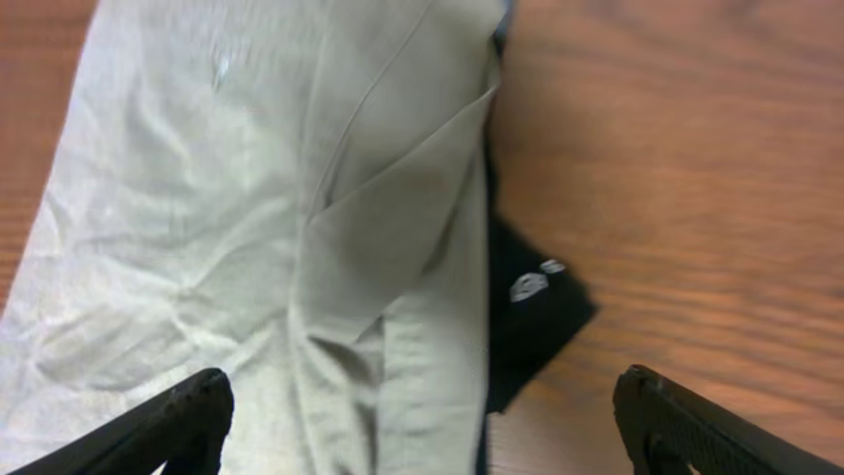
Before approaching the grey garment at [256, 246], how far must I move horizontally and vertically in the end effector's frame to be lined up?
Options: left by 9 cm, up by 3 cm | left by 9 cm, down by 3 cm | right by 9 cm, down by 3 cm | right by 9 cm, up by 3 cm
left by 9 cm, down by 3 cm
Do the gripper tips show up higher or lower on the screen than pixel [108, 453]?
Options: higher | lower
higher
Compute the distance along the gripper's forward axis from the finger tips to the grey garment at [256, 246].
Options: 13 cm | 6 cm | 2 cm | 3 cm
13 cm
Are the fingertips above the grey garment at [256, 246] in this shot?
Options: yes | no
no
